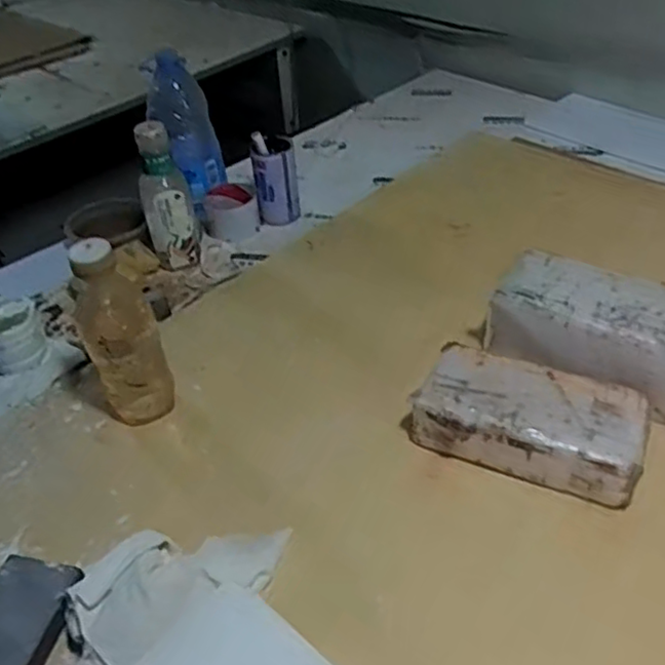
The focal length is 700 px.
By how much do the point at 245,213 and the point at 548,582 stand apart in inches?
26.16

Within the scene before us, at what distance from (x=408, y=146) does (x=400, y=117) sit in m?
0.12

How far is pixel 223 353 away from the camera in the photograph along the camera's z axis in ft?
2.62

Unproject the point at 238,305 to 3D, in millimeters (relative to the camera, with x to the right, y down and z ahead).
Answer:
(-117, -34, 876)

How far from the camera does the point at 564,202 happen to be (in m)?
1.08

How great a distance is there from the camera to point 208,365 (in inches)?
30.72

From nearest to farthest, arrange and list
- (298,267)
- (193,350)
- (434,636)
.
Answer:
(434,636) → (193,350) → (298,267)

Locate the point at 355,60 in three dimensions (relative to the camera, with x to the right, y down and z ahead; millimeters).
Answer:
(53, -629, 1621)

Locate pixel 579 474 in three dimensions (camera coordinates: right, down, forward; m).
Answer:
(0.219, 0.126, 0.622)

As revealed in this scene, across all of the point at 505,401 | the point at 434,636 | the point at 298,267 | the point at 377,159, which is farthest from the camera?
the point at 377,159

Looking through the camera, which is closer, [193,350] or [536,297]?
[536,297]

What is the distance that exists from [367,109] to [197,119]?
479 mm

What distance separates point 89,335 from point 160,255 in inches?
12.54

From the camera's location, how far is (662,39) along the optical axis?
1.27 m

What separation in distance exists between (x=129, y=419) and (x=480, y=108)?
2.954 feet

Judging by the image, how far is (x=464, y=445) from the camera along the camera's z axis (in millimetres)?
663

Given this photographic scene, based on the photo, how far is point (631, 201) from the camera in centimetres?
106.7

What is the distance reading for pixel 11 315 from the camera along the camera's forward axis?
80.2 centimetres

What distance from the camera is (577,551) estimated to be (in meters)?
0.60

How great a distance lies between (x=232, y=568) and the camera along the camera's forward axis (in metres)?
0.58

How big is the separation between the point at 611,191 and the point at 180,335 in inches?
27.68

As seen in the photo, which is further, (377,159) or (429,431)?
(377,159)
